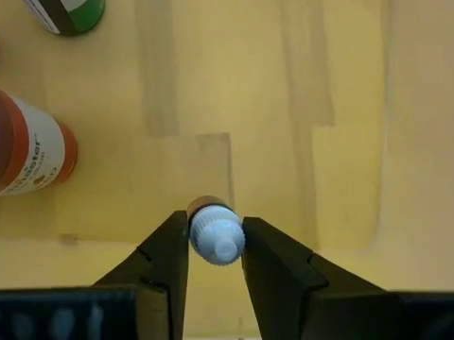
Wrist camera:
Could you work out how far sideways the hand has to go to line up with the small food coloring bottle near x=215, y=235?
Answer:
I'd say 0.3 cm left.
